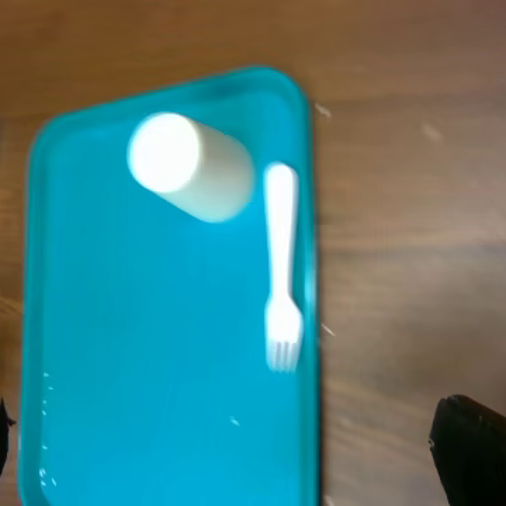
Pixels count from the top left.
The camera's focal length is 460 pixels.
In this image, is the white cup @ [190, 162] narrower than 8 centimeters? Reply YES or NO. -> YES
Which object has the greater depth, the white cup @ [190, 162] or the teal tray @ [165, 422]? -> teal tray
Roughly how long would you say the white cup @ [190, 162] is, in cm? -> 10.7
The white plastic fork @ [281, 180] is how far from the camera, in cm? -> 35.6
